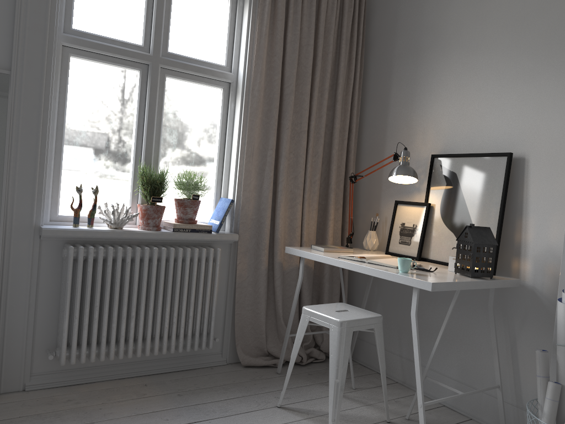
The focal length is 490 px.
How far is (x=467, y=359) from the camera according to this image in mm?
2619

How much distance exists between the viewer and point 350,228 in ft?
10.4

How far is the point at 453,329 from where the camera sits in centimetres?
270

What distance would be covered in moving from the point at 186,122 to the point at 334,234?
47.5 inches

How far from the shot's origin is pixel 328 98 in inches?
129

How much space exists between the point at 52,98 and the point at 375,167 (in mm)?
1980

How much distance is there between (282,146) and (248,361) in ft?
4.40

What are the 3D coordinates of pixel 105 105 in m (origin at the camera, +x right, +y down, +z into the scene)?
(-0.97, -0.58, 2.69)

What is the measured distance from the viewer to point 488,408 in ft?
8.22

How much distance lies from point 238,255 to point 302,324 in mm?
718

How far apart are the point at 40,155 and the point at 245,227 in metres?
1.19

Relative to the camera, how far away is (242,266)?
9.88ft

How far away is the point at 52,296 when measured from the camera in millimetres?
2500

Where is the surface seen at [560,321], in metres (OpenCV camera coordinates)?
(1.12, 0.45, 1.97)

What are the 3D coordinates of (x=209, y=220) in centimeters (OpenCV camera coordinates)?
(-46, 6, 308)

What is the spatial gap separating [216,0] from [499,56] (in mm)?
1668

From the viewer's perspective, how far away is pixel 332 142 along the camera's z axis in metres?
3.24

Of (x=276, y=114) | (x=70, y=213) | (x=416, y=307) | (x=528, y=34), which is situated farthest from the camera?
(x=276, y=114)

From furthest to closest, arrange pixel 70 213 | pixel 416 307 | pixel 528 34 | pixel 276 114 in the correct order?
pixel 276 114, pixel 70 213, pixel 528 34, pixel 416 307

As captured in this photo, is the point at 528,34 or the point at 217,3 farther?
the point at 217,3

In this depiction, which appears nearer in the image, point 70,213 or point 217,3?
point 70,213

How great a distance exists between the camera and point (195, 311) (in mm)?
2843

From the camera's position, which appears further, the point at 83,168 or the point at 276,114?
the point at 276,114
